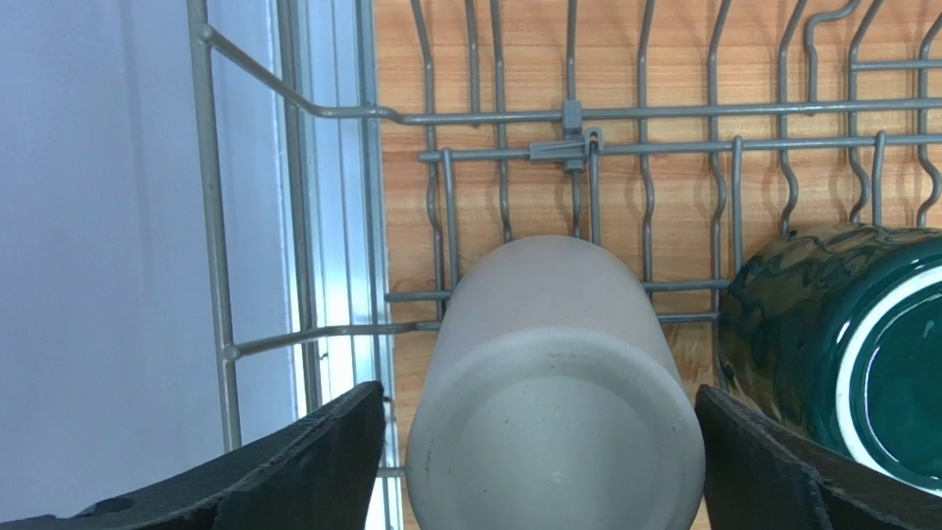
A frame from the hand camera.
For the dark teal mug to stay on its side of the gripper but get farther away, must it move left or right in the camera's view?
right
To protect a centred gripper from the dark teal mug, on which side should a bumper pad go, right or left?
right
